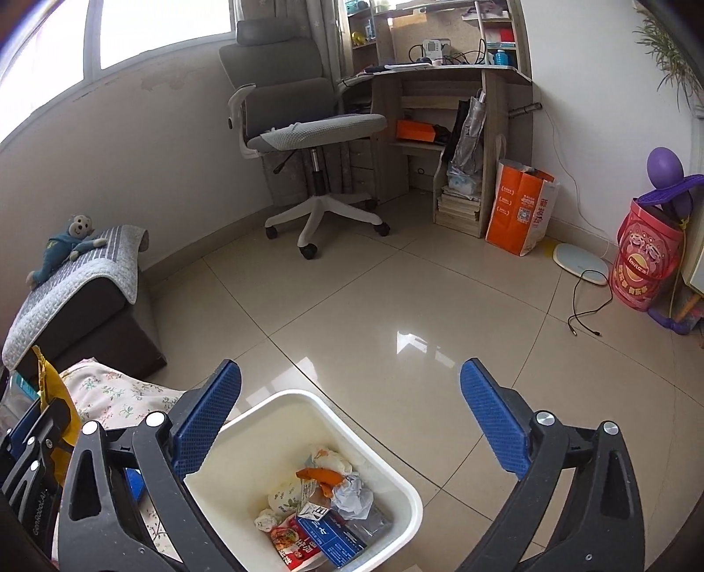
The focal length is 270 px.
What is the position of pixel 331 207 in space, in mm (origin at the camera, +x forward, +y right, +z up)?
(1138, -93, 344)

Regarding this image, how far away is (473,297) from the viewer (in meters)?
0.768

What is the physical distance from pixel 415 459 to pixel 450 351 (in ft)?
0.938

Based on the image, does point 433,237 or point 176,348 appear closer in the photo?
point 176,348

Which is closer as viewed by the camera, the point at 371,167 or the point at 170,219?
the point at 170,219

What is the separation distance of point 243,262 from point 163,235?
43.9cm

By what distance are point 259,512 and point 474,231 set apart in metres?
1.156

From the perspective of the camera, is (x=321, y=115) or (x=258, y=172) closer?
(x=321, y=115)

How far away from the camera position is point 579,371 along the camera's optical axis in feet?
1.602

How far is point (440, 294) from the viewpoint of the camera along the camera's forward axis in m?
0.794

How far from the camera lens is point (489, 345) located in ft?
2.036

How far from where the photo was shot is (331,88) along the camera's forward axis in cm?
102.7

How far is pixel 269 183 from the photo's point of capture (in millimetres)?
1277

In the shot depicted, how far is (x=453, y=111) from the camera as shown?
1060mm

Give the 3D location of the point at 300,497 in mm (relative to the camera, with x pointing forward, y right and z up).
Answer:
(333, -83, -334)

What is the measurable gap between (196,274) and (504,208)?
1.297 m

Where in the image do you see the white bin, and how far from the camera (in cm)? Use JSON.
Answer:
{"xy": [387, 475], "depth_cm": 21.0}

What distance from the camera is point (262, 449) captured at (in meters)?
0.298
